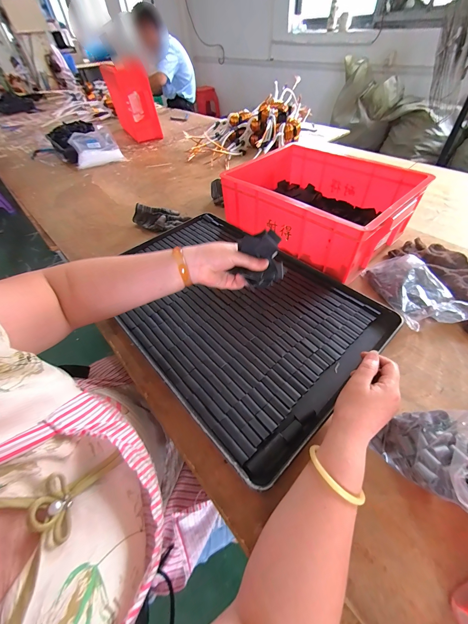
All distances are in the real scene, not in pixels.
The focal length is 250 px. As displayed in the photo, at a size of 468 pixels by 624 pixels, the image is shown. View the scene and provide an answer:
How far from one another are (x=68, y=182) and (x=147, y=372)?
1.015 metres

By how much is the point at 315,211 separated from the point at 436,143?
2.139 m

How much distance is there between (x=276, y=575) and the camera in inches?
9.55

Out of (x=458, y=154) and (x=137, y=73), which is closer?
(x=137, y=73)

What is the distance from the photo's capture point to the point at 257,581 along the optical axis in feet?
0.827

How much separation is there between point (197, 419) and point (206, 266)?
0.229m

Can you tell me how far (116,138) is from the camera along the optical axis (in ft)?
4.819

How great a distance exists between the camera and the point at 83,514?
22.1cm

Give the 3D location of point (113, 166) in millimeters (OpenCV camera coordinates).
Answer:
(-553, -666, 1134)

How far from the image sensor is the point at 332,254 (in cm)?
51.8

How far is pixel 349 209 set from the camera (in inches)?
27.79

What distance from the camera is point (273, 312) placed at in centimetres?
49.8

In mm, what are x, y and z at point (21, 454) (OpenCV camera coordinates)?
(-162, 109, 189)

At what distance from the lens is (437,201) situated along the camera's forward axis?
752mm

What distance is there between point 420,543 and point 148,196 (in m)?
1.071

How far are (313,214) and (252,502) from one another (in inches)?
19.40

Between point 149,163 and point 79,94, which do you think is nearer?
point 149,163

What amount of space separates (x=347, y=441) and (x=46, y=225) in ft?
3.309

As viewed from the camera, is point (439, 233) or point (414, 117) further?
point (414, 117)

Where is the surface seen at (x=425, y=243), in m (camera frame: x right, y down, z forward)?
(0.486, -0.174, 0.627)

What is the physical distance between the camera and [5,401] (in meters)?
0.194

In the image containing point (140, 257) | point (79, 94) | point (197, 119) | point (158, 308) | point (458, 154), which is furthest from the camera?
point (79, 94)

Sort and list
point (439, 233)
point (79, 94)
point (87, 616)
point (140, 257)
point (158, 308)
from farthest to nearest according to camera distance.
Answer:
point (79, 94)
point (439, 233)
point (158, 308)
point (140, 257)
point (87, 616)
